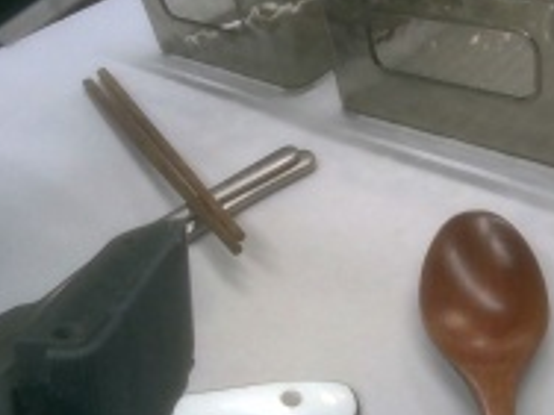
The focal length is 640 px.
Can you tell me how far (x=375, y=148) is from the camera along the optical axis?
30.8cm

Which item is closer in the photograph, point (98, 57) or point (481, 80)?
point (481, 80)

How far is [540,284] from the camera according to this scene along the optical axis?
8.00 inches

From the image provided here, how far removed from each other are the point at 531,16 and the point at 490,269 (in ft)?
0.314

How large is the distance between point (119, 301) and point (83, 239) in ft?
0.802

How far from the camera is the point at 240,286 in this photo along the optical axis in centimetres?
25.6

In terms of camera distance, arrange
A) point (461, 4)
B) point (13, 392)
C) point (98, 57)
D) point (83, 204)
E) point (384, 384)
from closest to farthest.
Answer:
1. point (13, 392)
2. point (384, 384)
3. point (461, 4)
4. point (83, 204)
5. point (98, 57)

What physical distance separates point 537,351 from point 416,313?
43 mm

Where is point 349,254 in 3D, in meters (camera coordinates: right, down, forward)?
(0.029, 0.019, 0.255)

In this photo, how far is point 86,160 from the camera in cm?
36.6

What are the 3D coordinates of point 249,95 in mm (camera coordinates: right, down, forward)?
(-15, -66, 383)

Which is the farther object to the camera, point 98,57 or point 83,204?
point 98,57

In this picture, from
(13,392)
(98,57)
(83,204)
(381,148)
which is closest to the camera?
(13,392)

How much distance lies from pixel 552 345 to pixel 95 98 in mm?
318

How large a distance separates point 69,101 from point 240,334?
25.9 cm

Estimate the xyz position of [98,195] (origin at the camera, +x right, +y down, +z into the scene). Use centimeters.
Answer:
(-8.9, -0.6, 33.4)

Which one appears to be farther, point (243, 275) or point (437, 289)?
point (243, 275)

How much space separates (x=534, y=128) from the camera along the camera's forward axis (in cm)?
25.5

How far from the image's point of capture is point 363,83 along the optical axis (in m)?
0.318

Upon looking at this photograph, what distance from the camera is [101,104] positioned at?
410 mm

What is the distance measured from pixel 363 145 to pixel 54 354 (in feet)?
0.857

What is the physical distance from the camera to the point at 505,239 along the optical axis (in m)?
0.212

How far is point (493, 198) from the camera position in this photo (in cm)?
26.0
